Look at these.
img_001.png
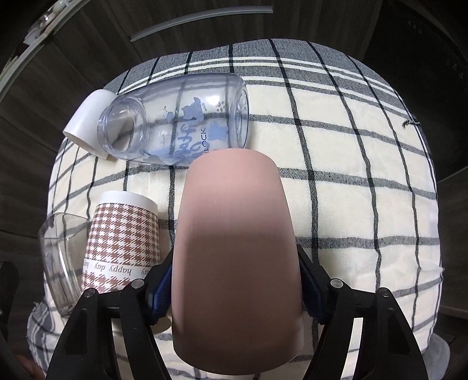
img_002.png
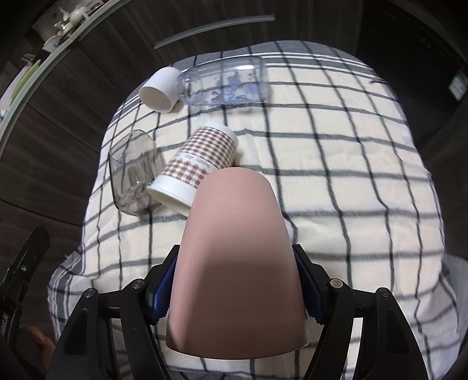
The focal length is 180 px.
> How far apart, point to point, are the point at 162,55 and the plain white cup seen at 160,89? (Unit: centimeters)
77.6
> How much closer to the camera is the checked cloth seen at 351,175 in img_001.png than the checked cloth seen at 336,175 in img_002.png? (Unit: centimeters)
4.8
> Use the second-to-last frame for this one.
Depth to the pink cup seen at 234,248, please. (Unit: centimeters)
7.2
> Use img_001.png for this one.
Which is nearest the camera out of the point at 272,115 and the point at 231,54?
point at 272,115
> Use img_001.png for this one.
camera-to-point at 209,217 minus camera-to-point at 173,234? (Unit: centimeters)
-6.1
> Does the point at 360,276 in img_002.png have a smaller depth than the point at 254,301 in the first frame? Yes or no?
no
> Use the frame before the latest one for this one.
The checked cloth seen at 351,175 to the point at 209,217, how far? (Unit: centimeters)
12.6
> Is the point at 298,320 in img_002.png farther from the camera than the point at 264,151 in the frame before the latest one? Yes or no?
no
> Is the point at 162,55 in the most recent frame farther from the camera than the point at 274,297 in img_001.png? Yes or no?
yes
